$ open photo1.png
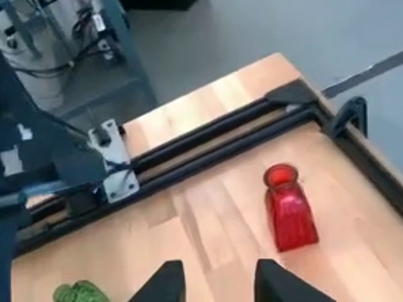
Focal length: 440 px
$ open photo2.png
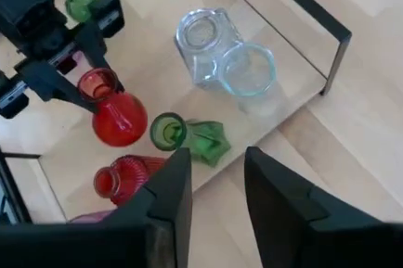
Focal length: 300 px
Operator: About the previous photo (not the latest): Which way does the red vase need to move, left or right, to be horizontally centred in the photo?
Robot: left
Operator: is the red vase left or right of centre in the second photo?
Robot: left
